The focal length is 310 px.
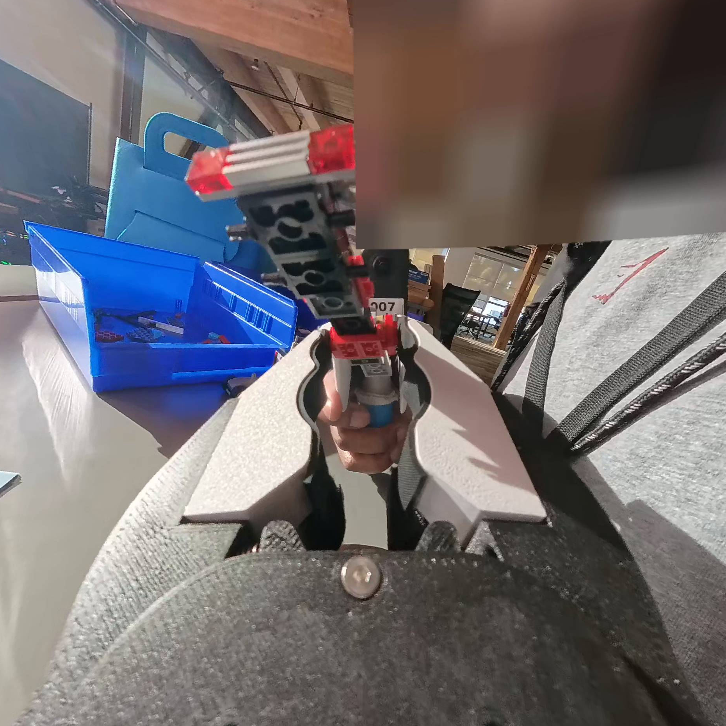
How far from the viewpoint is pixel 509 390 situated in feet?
0.81

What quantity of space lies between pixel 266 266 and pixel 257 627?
73.3 centimetres

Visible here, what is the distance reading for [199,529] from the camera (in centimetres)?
6.1

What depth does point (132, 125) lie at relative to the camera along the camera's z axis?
406.1 cm

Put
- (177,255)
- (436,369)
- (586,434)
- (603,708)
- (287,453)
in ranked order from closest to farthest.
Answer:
(603,708) → (287,453) → (436,369) → (586,434) → (177,255)

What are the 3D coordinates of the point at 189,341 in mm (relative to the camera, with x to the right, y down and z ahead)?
(-252, -31, 454)

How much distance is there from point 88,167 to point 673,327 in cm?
537.1

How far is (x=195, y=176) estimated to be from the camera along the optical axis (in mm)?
62

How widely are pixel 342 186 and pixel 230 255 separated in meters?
0.66

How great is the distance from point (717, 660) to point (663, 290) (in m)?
0.14

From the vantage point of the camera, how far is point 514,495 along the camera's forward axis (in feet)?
0.22

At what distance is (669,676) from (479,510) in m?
0.03

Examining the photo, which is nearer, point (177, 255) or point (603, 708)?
point (603, 708)

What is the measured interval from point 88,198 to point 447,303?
11.251 feet

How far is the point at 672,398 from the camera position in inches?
5.23

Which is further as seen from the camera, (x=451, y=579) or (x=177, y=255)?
(x=177, y=255)

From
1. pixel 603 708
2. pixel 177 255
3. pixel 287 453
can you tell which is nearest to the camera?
pixel 603 708

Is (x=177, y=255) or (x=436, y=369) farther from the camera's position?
(x=177, y=255)

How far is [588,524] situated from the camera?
6.2cm

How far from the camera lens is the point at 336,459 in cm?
29.9

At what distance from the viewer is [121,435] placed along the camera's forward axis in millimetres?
243

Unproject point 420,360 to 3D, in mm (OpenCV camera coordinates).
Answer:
(20, -1, 109)

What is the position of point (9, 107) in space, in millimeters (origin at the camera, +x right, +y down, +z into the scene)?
(-3244, -2349, 2868)
